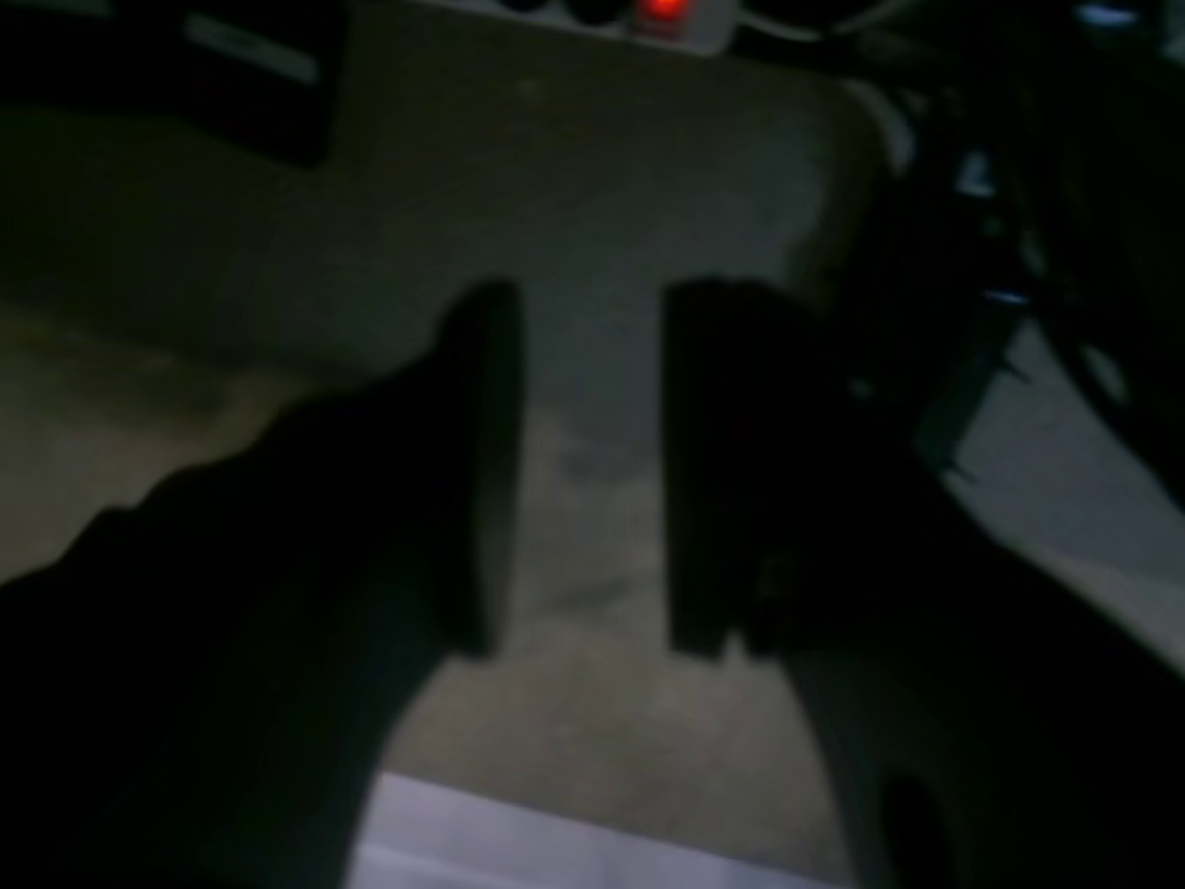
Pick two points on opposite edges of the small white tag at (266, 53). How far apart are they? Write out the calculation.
Physical size: about 8.5 cm
Opposite edges: (185, 22), (319, 74)
Apparent size = sqrt((319 - 185)^2 + (74 - 22)^2) = 144 px
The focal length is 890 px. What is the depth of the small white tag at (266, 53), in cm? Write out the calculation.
Depth = focal length * physical size / apparent size = 890 * 8.5 / 144 = 52.5 cm
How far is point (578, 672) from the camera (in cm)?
85.6
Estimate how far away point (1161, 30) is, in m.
0.464
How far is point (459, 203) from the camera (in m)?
0.604
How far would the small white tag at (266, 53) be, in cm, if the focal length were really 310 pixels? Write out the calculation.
Depth = focal length * physical size / apparent size = 310 * 8.5 / 144 = 18.3 cm
